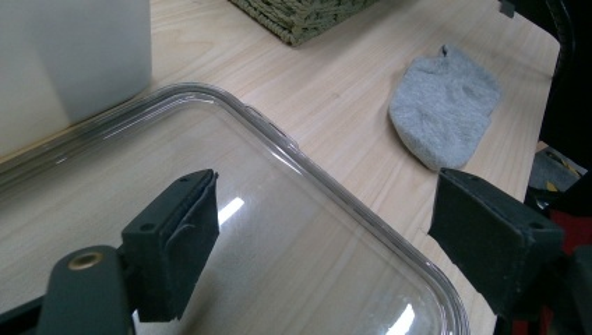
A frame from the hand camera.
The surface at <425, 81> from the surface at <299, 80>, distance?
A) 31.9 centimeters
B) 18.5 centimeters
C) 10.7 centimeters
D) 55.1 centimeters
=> C
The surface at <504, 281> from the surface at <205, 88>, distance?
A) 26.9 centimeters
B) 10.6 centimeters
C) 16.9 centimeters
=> C
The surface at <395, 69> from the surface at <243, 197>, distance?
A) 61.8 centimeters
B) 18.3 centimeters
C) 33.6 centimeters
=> B
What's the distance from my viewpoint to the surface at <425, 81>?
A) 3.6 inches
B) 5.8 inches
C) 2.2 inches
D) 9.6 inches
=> D
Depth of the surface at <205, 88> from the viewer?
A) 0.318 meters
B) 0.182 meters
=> B
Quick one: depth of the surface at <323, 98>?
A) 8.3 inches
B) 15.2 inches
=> A
